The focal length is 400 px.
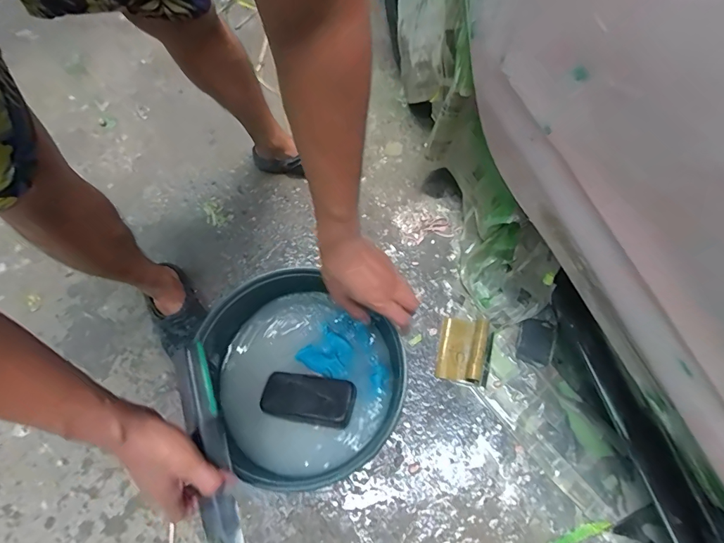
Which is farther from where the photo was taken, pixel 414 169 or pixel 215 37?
pixel 414 169

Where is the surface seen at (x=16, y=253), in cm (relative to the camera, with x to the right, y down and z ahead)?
(-80.8, -4.2, 94.6)

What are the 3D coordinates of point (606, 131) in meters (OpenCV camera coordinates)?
(0.274, -0.156, 0.452)

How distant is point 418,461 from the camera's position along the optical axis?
0.81 m

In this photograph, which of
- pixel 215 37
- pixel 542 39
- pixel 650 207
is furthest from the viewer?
pixel 215 37

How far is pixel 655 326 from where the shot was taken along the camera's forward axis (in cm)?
48.2

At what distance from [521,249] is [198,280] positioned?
0.73m

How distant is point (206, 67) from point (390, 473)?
85.1 cm

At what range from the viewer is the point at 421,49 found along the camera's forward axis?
0.97 m

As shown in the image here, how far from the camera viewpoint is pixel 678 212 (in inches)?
15.92

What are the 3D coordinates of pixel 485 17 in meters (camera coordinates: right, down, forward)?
(0.176, -0.360, 0.574)

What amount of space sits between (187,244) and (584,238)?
86.2cm

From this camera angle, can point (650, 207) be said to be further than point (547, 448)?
No

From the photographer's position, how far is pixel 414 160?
110.5cm

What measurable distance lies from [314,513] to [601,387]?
1.883 feet

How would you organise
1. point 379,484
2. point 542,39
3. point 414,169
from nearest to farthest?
point 542,39
point 379,484
point 414,169

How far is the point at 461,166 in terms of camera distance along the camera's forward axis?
917 mm

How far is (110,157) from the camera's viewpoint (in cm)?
107.6

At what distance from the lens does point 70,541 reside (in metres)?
0.73

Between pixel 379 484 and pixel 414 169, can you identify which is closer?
pixel 379 484

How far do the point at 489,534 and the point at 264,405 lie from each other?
50.3 centimetres

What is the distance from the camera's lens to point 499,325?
91.5cm

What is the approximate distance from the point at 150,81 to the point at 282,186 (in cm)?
55.8
